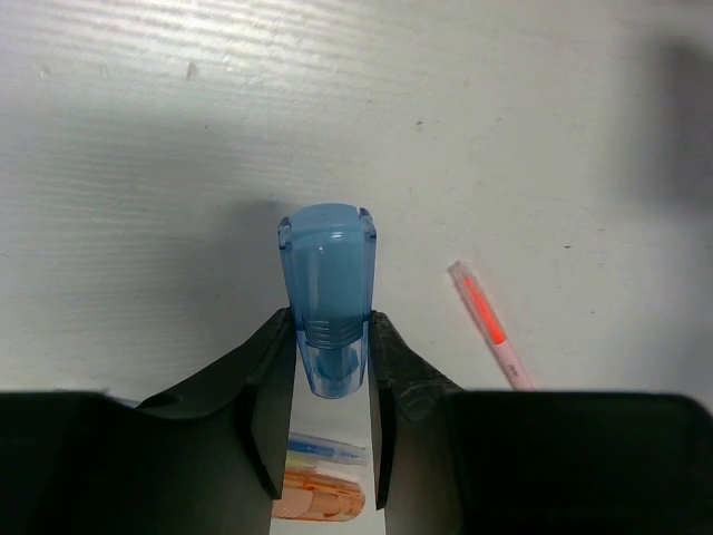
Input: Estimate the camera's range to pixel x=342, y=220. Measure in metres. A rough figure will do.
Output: Depth: 0.12 m.
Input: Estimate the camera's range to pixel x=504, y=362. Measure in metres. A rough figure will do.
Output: Depth: 0.25 m.
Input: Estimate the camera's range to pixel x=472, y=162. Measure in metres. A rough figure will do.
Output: Depth: 0.20 m.
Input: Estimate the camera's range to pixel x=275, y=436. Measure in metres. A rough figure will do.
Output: Depth: 0.10 m.
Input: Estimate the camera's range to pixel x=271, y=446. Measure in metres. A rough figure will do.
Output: Depth: 0.10 m.
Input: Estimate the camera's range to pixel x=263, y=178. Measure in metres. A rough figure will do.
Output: Depth: 0.17 m.
